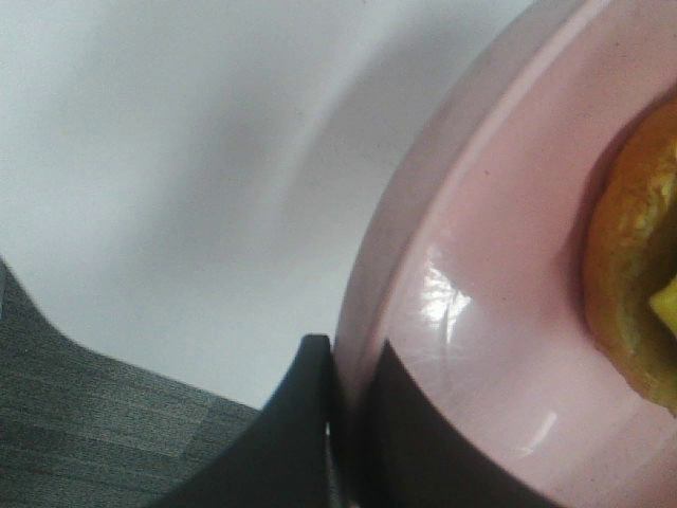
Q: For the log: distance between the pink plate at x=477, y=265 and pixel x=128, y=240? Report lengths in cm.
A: 12.1
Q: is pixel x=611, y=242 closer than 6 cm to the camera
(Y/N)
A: N.
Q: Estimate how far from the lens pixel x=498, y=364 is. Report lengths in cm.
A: 14.0
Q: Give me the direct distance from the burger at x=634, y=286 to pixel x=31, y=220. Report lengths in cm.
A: 17.6
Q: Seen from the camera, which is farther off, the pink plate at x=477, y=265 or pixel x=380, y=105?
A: pixel x=380, y=105
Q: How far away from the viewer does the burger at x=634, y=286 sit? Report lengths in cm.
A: 13.5
